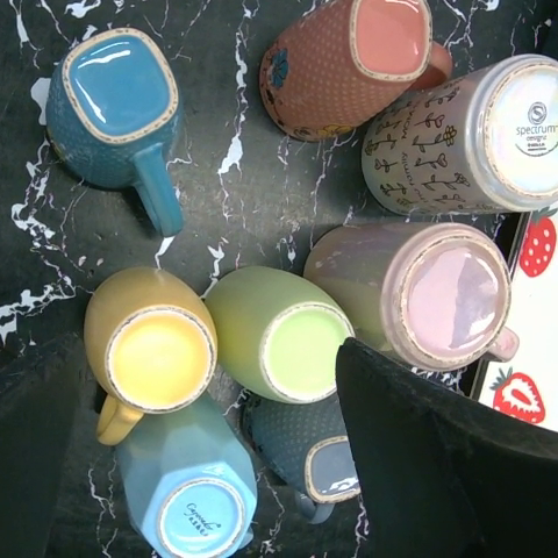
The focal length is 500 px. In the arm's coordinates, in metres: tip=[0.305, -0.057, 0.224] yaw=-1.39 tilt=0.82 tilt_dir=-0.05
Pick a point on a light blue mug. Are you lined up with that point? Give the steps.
Light blue mug: pixel (183, 458)
Spot straight below the gripper: (160, 300)
Gap right in the picture ~ 0.011 m
Gap up in the picture ~ -0.084 m
Picture right, in the arm's axes = (cos(yaw), sin(yaw)) = (cos(-1.39), sin(-1.39)) = (0.180, -0.984)
Picture up, in the arm's axes = (-sin(yaw), cos(yaw)) = (0.984, 0.180)
Move = gap right * picture right + gap up * picture up = 0.011 * (0.180, -0.984) + (-0.084) * (0.984, 0.180) = (-0.081, -0.026) m
Goal = tip + move = (0.305, -0.057) + (-0.081, -0.026) = (0.224, -0.083) m
Distance to move = sqrt((-0.081)**2 + (-0.026)**2) = 0.085 m
Lined up (within 0.02 m)? 0.085 >= 0.02, so no
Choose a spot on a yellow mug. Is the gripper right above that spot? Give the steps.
Yellow mug: pixel (151, 343)
Spot straight below the gripper: (160, 300)
Gap right in the picture ~ -0.005 m
Gap up in the picture ~ -0.021 m
Picture right, in the arm's axes = (cos(yaw), sin(yaw)) = (cos(-1.39), sin(-1.39)) = (0.180, -0.984)
Picture up, in the arm's axes = (-sin(yaw), cos(yaw)) = (0.984, 0.180)
Move = gap right * picture right + gap up * picture up = -0.005 * (0.180, -0.984) + (-0.021) * (0.984, 0.180) = (-0.022, 0.001) m
Goal = tip + move = (0.305, -0.057) + (-0.022, 0.001) = (0.283, -0.056) m
Distance to move = sqrt((-0.022)**2 + 0.001**2) = 0.022 m
Lined up (within 0.02 m)? 0.022 >= 0.02, so no
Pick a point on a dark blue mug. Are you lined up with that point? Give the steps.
Dark blue mug: pixel (295, 433)
Spot straight below the gripper: (160, 300)
Gap right in the picture ~ 0.087 m
Gap up in the picture ~ -0.089 m
Picture right, in the arm's axes = (cos(yaw), sin(yaw)) = (cos(-1.39), sin(-1.39)) = (0.180, -0.984)
Picture up, in the arm's axes = (-sin(yaw), cos(yaw)) = (0.984, 0.180)
Move = gap right * picture right + gap up * picture up = 0.087 * (0.180, -0.984) + (-0.089) * (0.984, 0.180) = (-0.072, -0.102) m
Goal = tip + move = (0.305, -0.057) + (-0.072, -0.102) = (0.233, -0.159) m
Distance to move = sqrt((-0.072)**2 + (-0.102)**2) = 0.125 m
Lined up (within 0.02 m)? 0.125 >= 0.02, so no
